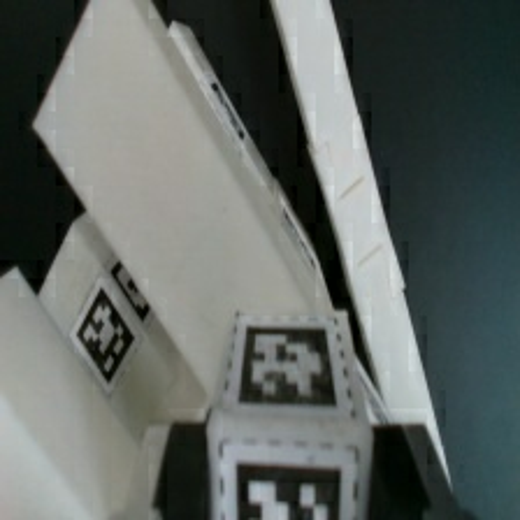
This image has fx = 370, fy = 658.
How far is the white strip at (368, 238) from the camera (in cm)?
15.7
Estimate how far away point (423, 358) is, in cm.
20.4
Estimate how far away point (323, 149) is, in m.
0.160
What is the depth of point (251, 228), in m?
0.096
